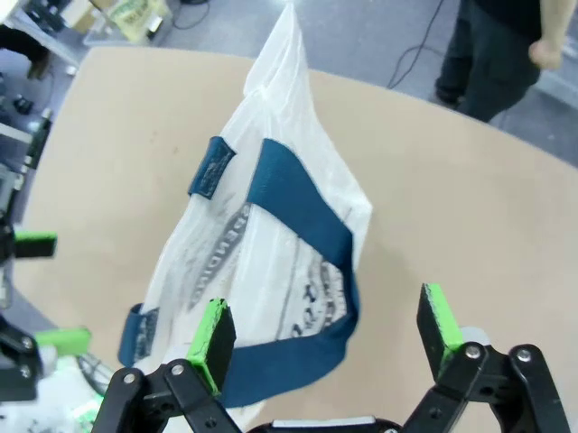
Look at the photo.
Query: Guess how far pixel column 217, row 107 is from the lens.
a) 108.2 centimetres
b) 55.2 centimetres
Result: b)
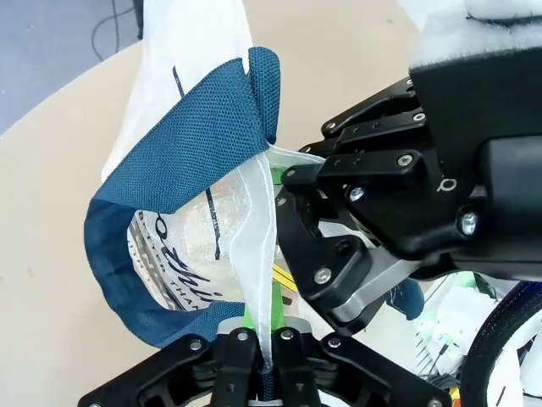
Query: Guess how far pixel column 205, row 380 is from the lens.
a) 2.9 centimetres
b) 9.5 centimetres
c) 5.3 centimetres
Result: b)
